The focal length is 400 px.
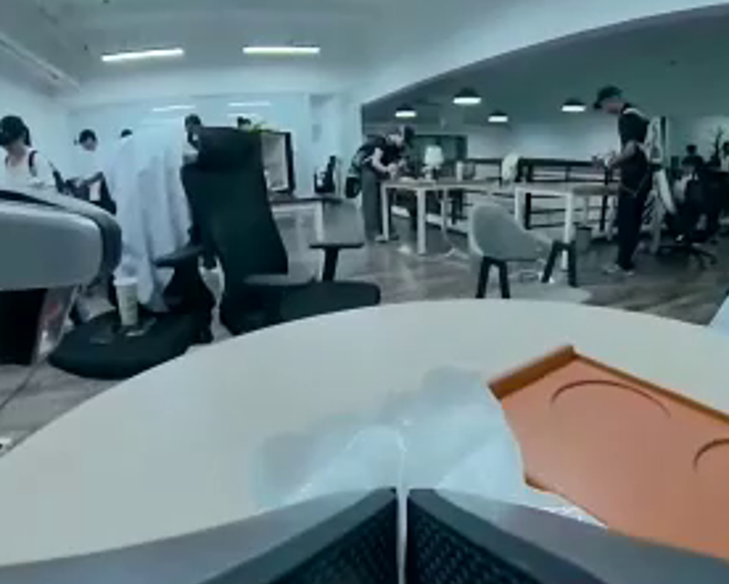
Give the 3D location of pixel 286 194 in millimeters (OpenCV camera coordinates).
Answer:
(-600, -741, 2986)

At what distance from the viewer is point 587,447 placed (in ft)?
0.633

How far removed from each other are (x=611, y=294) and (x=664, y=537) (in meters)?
3.238

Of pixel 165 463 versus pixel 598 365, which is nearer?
pixel 598 365

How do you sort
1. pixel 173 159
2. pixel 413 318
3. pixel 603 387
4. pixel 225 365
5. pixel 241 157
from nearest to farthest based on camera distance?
pixel 603 387, pixel 225 365, pixel 413 318, pixel 173 159, pixel 241 157

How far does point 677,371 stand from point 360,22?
21.538 feet

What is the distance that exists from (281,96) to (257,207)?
4783mm

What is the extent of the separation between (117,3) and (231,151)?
17.268 feet

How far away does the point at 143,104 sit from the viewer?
534.3cm

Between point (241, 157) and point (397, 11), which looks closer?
point (241, 157)

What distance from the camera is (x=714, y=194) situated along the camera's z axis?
3164mm

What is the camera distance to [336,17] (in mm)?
5334

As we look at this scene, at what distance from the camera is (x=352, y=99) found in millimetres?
5704

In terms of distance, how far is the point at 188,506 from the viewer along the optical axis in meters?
0.279

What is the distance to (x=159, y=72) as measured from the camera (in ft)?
17.259

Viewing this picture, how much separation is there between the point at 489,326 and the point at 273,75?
241.24 inches

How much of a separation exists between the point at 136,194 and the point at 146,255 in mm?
234

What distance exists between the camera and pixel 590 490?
0.164m

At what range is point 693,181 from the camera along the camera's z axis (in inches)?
126.09

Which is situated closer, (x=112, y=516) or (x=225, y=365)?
(x=112, y=516)

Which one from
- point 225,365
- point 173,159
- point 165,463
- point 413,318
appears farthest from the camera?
point 173,159

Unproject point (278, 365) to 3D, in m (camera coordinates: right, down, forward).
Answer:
(-0.108, 0.092, 0.491)

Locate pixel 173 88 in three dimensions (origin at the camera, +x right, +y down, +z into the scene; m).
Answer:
(-2.904, -3.000, 5.361)
